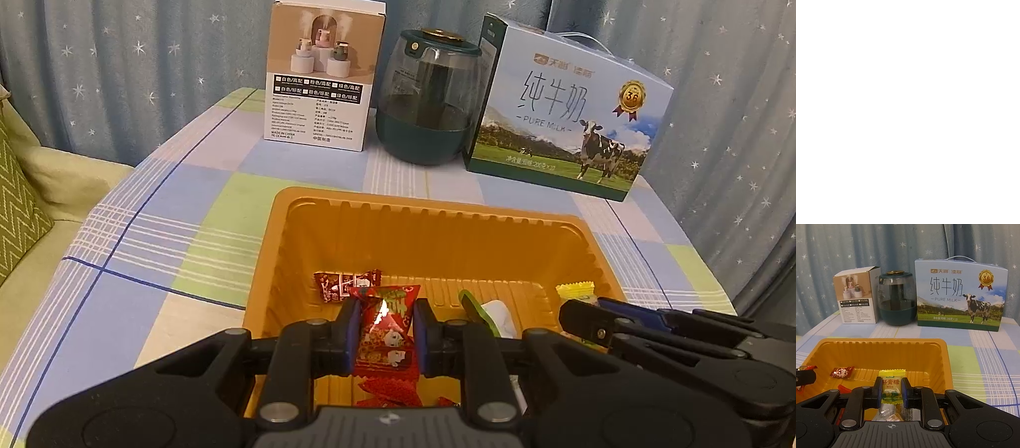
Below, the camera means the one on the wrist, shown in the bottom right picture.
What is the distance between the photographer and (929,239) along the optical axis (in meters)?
0.44

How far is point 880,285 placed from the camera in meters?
0.41

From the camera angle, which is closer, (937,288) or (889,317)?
(937,288)

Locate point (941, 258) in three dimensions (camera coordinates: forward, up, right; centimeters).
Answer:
(47.6, 28.4, 12.7)

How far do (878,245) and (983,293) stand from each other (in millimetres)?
476

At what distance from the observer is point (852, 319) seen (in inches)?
19.59

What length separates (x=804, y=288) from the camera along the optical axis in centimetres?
71.6

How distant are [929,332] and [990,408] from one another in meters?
0.38

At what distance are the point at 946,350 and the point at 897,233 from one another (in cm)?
58.9

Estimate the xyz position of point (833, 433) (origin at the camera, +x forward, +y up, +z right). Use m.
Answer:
(0.043, -0.039, -0.029)

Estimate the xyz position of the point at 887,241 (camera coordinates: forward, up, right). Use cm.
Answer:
(55.3, 42.5, -7.8)

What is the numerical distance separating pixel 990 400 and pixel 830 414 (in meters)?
0.27

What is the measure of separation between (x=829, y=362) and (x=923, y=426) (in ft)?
1.01

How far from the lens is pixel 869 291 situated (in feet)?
1.44

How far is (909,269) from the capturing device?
0.64 metres

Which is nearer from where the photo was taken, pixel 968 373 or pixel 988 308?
pixel 968 373

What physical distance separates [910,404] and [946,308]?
371 millimetres

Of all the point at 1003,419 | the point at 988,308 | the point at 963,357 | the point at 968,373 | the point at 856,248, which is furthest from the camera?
the point at 856,248

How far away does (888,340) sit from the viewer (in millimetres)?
282

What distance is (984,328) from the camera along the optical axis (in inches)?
16.80

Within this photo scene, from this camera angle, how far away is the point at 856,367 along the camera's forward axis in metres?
0.31

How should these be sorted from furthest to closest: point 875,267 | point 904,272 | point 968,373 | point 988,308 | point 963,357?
point 875,267, point 904,272, point 988,308, point 963,357, point 968,373

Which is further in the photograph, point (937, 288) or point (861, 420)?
point (937, 288)
